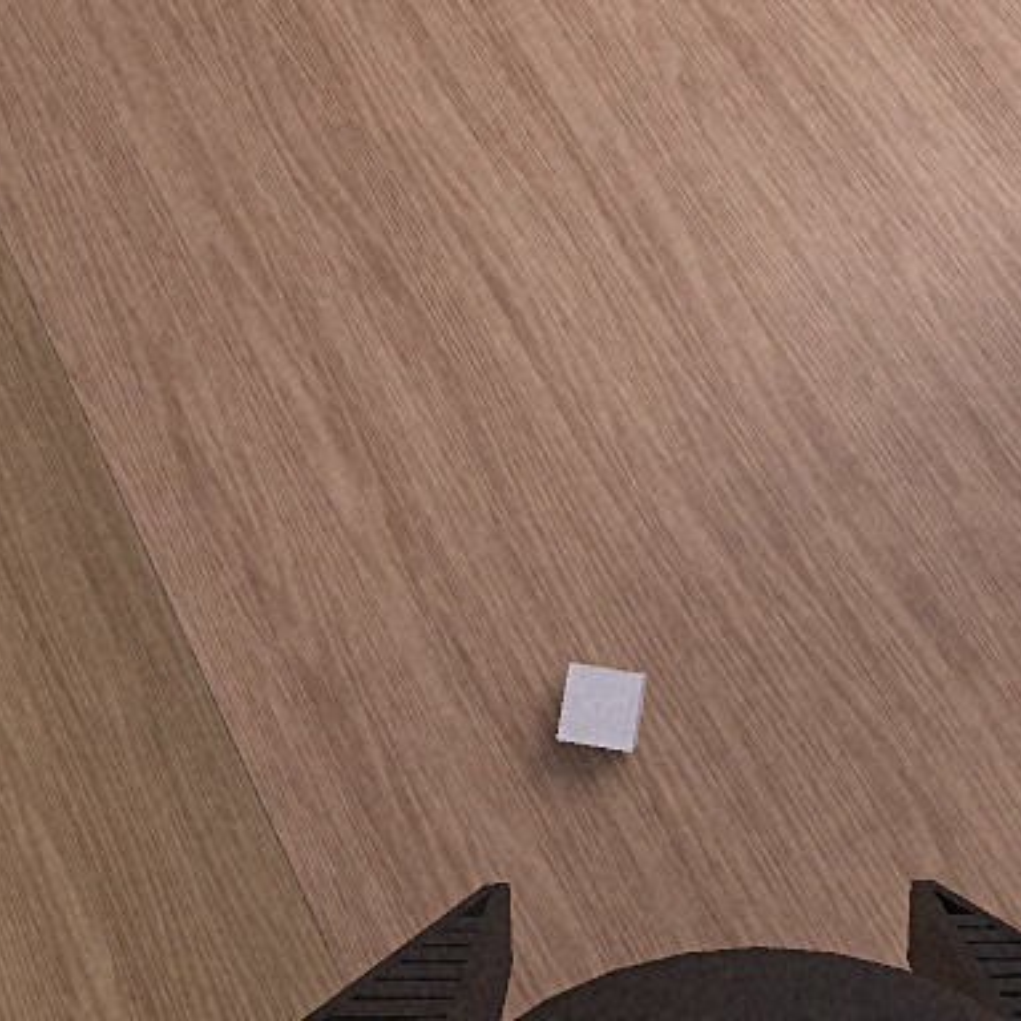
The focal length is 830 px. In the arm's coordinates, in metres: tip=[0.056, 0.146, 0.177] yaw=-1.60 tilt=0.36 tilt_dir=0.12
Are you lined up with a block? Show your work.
Block: at (602, 708)
Spot straight below the gripper: (701, 764)
Gap right in the image ~ -0.041 m
Gap up in the image ~ 0.027 m
Image right, in the arm's axes = (cos(yaw), sin(yaw)) = (cos(-1.60), sin(-1.60)) = (-0.029, -1.000)
Image up, in the arm's axes = (-sin(yaw), cos(yaw)) = (1.000, -0.029)
Move = gap right * image right + gap up * image up = -0.041 * (-0.029, -1.000) + 0.027 * (1.000, -0.029) = (0.028, 0.040) m
New position = tip + move = (0.056, 0.146) + (0.028, 0.040) = (0.084, 0.186) m
Distance to move = sqrt(0.028**2 + 0.040**2) = 0.049 m
Lined up (within 0.02 m)? 0.049 >= 0.02, so no
